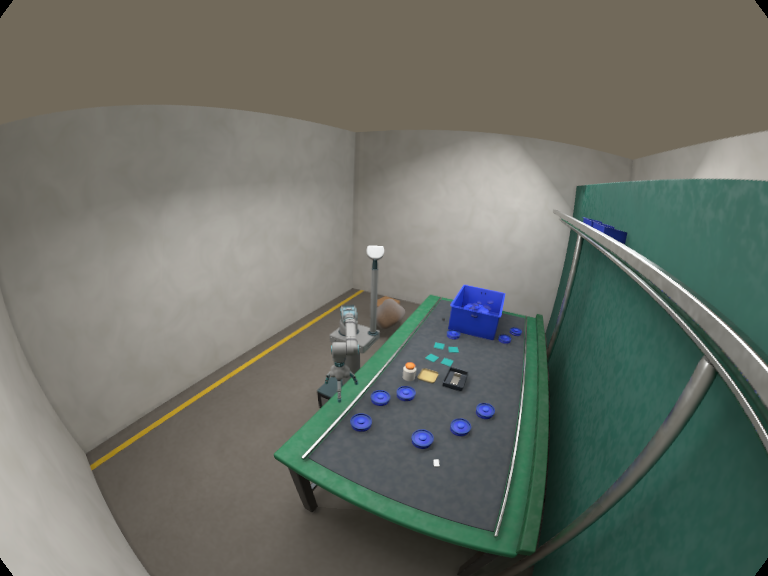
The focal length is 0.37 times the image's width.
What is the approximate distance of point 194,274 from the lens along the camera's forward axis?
8.287 ft

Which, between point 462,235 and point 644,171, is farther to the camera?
point 462,235

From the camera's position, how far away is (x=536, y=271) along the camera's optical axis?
155.03 inches

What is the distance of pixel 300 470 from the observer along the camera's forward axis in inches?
47.81

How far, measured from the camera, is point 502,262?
415.3cm

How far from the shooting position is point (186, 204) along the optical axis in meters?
2.258

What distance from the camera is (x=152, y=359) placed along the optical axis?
2.150 metres

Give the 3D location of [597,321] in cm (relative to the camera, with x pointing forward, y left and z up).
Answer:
(186.0, -175.9, -27.6)

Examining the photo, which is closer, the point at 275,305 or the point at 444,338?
the point at 444,338

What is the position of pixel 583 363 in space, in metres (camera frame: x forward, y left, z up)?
(1.958, -1.719, -0.651)

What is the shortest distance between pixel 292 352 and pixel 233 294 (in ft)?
3.496

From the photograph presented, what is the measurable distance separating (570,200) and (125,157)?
527.7 centimetres

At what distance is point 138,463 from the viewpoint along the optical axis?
1.510m

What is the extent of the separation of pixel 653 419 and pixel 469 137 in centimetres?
414.6

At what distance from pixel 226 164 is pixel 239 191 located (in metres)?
0.366

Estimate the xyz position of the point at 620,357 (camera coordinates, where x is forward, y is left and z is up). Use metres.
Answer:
(1.286, -1.465, -0.431)

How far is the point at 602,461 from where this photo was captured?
1.041 m

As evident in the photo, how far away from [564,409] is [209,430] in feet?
10.998

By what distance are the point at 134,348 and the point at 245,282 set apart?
1589 mm

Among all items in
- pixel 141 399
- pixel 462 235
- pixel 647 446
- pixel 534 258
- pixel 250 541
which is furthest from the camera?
pixel 462 235

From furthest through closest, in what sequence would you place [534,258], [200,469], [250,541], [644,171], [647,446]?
[534,258] → [644,171] → [200,469] → [250,541] → [647,446]

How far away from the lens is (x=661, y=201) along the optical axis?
0.965m
